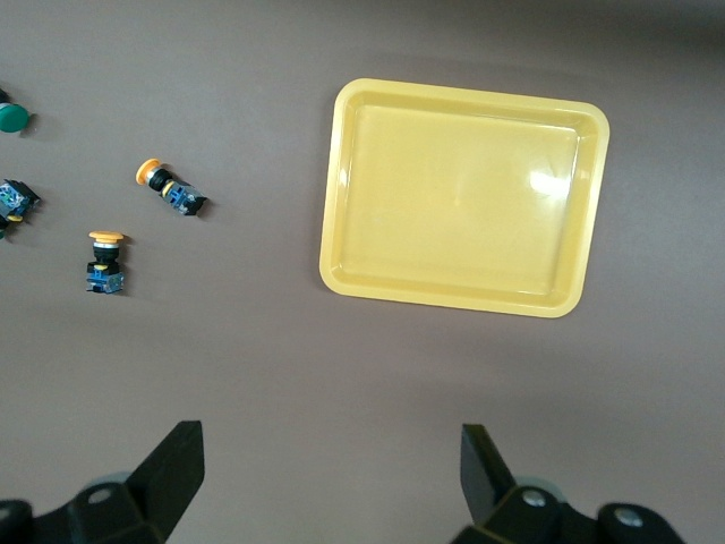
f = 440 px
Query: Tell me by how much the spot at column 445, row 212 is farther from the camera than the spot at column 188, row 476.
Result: 42.9 cm
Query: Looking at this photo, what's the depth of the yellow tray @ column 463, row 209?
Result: 56.6 cm
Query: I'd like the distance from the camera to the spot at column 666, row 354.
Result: 57.8 cm
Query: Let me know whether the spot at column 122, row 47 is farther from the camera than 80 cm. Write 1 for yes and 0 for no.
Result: 0
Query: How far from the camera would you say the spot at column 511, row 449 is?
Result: 60.0 cm
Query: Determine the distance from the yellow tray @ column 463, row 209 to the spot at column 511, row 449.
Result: 33.5 cm
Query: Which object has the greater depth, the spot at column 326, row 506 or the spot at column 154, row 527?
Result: the spot at column 326, row 506
